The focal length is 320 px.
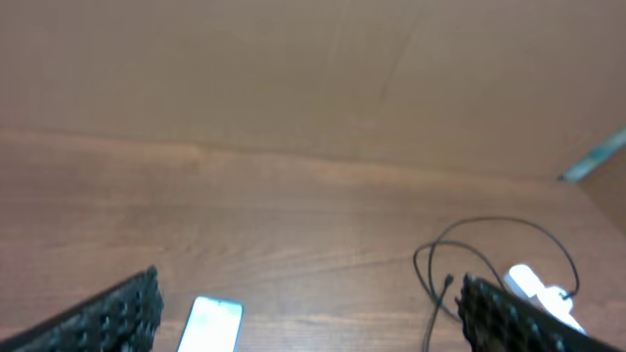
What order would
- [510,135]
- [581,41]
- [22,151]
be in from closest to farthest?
[22,151] → [581,41] → [510,135]

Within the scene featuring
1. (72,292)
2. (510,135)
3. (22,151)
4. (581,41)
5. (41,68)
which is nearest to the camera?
(72,292)

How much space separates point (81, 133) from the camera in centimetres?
64.4

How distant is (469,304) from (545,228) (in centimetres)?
90.1

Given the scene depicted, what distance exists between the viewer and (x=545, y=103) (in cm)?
75.2

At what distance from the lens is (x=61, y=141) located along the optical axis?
2.033 ft

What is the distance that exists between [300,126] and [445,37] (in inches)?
13.27

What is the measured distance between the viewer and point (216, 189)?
24.97 inches

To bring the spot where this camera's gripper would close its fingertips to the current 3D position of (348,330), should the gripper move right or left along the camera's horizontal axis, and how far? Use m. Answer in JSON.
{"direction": "right", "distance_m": 0.056}

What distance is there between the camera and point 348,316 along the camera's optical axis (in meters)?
0.522

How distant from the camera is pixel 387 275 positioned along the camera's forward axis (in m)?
0.594

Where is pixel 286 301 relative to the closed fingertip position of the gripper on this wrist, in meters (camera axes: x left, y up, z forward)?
(0.044, -0.169, 0.418)

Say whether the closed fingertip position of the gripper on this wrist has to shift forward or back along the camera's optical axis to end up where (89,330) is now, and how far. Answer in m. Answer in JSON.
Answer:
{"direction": "back", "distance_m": 0.030}

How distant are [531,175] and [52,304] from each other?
3.790ft

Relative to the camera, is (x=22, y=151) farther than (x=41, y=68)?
Yes

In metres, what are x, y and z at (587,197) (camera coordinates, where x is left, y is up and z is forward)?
(-0.828, -0.061, 0.951)

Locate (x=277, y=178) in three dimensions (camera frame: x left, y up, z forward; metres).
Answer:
(0.080, -0.003, 0.692)

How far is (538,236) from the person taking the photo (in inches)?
30.60

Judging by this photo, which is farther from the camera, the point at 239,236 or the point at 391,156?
the point at 391,156

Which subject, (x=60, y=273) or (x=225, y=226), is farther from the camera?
(x=225, y=226)

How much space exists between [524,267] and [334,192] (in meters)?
0.429

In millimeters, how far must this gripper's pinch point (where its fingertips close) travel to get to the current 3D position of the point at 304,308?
455

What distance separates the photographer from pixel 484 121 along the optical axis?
2.528 ft

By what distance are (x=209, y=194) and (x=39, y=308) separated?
295mm

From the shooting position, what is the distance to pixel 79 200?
0.545 meters

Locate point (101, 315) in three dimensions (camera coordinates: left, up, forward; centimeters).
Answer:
(4.7, -3.0, 6.9)

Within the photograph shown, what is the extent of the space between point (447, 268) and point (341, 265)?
0.743 feet
